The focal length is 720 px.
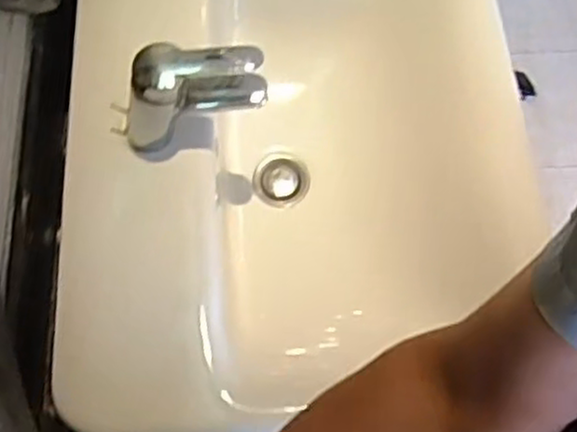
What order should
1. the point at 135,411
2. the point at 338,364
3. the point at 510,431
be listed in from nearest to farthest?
the point at 510,431 → the point at 135,411 → the point at 338,364

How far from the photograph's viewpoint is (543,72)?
1684 millimetres

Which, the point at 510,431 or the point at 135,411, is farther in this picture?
the point at 135,411

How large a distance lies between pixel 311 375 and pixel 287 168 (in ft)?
0.84

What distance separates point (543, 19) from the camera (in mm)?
1713

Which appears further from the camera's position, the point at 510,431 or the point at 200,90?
the point at 200,90

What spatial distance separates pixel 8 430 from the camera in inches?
16.56

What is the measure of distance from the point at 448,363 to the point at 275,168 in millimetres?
454

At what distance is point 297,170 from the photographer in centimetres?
81.5

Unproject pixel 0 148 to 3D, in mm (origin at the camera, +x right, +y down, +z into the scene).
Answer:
(-261, -62, 648)

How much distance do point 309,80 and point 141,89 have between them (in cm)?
30.0

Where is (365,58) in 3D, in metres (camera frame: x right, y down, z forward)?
(0.091, -0.187, 0.845)

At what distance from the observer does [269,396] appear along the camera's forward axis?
0.63 metres

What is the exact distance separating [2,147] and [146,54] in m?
0.17

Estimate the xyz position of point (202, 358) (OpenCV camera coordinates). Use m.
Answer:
(-0.074, 0.121, 0.628)

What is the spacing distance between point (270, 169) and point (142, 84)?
264 mm

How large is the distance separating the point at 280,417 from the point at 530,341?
0.33m

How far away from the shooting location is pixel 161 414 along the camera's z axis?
598 mm

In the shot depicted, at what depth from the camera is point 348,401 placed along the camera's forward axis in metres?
0.42

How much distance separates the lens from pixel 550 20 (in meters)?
1.72

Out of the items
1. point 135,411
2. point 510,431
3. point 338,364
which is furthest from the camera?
point 338,364

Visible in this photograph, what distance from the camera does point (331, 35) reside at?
82.6 cm
